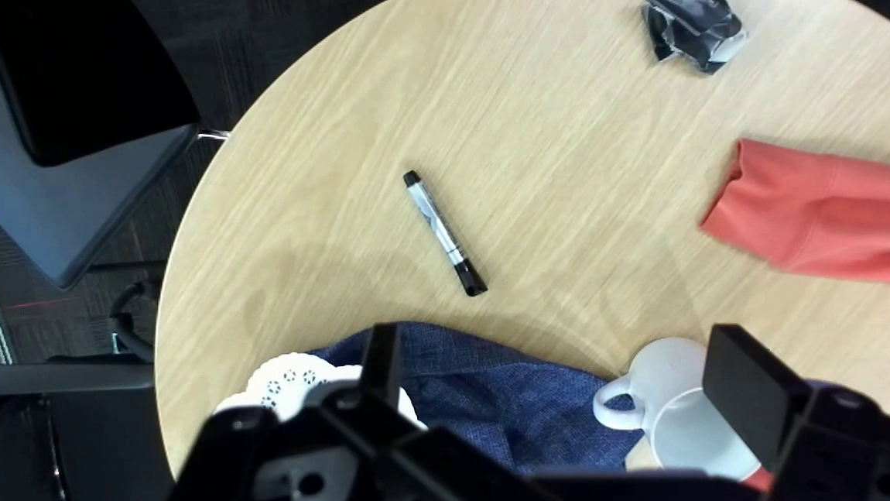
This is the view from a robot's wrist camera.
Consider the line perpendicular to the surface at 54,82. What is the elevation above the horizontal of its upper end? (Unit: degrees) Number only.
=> 8
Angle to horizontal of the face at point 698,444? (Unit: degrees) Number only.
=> 44
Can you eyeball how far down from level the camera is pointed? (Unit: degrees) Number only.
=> 77
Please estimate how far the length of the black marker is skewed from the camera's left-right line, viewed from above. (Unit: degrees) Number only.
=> 59
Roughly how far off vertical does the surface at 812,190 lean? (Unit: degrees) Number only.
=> 84
